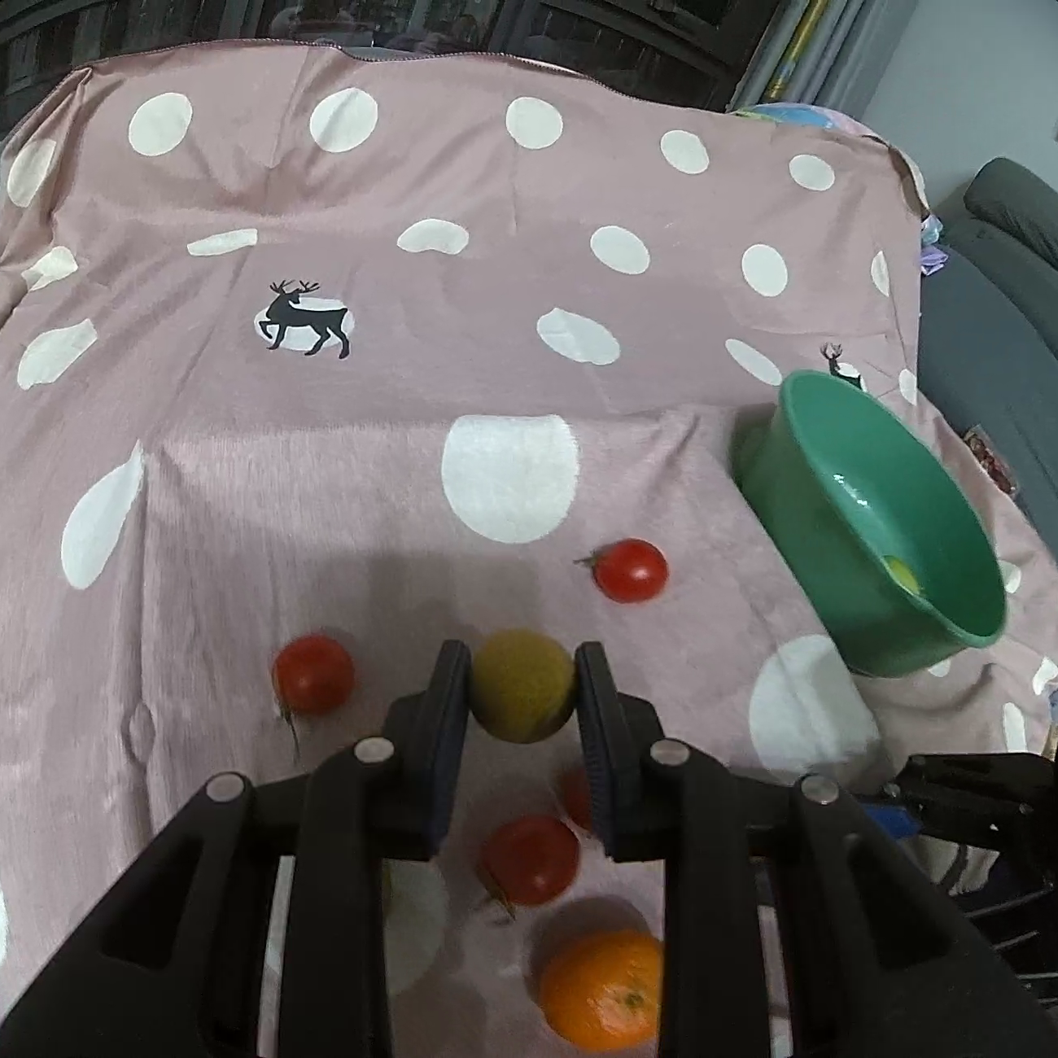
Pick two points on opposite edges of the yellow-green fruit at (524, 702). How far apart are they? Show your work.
Real span ≈ 2.7 cm
Edges: (524, 628), (524, 744)
Span in the image = 744 − 628 = 116 px
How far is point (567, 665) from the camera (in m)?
0.110
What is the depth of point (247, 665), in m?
0.148
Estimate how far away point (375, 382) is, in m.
0.261
